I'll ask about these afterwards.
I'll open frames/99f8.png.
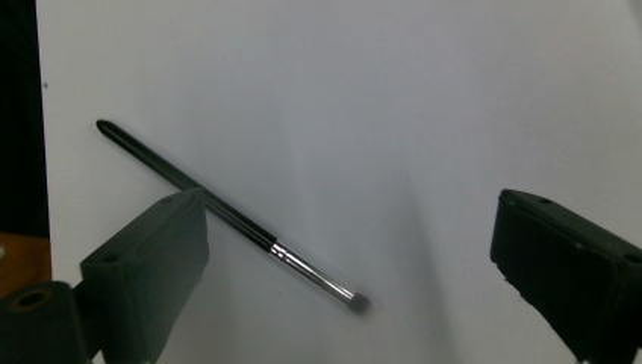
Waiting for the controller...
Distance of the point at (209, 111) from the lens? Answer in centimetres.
About 15.8 cm

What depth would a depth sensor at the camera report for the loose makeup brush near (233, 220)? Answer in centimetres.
About 14.8 cm

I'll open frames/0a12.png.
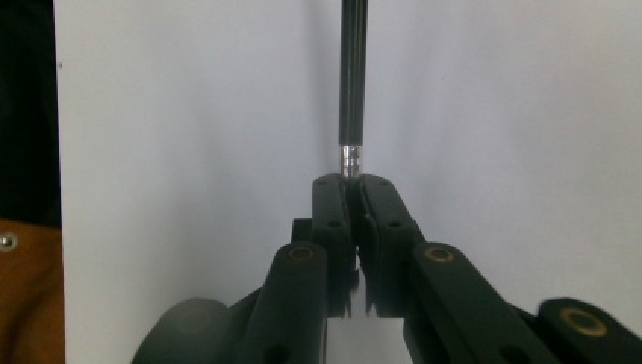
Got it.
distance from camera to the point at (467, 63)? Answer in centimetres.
About 14.3 cm

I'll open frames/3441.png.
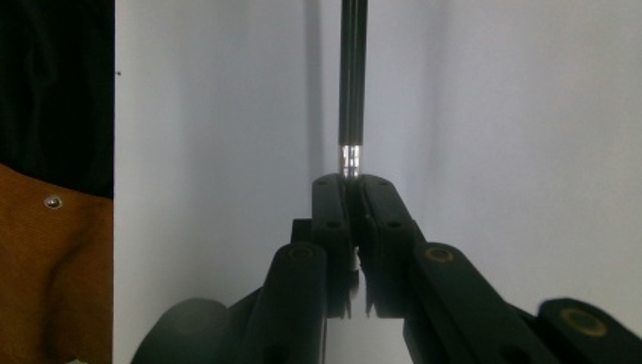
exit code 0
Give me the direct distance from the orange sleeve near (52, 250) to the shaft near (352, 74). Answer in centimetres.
About 24.2 cm

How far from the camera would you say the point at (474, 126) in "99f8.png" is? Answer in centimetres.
About 15.2 cm

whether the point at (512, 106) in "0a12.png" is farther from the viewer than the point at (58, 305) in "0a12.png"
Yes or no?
No

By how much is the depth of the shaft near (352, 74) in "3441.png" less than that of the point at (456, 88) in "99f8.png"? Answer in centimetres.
7.0 cm

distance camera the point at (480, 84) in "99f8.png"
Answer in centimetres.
About 15.4 cm

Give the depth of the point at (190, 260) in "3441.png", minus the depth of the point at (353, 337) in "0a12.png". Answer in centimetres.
4.0 cm

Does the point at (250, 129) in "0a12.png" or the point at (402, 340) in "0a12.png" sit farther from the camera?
The point at (250, 129) in "0a12.png"

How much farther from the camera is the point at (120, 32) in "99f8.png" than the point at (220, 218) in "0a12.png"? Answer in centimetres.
2.3 cm

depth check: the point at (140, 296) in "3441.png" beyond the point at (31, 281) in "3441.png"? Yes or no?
No

